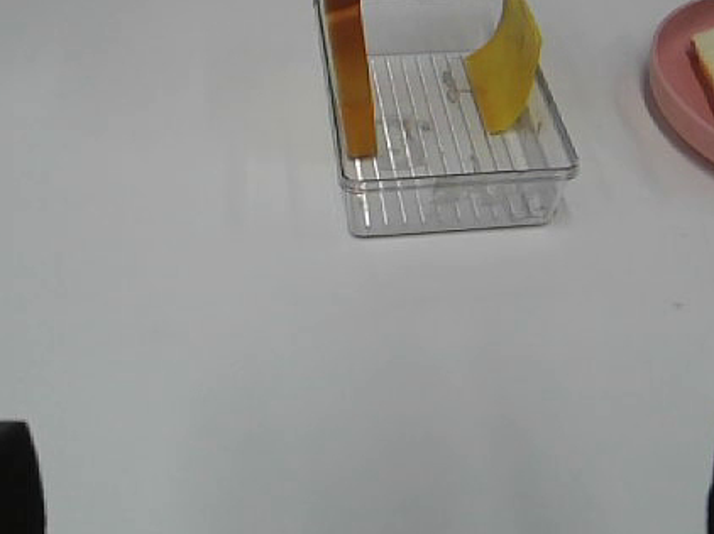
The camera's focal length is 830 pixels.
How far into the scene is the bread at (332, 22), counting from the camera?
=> 44.3 cm.
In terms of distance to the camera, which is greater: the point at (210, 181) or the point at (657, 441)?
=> The point at (210, 181).
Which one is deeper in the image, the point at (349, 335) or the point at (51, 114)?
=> The point at (51, 114).
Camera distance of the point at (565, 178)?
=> 45.0 cm.
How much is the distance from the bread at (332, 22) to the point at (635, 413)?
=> 25.2 cm.
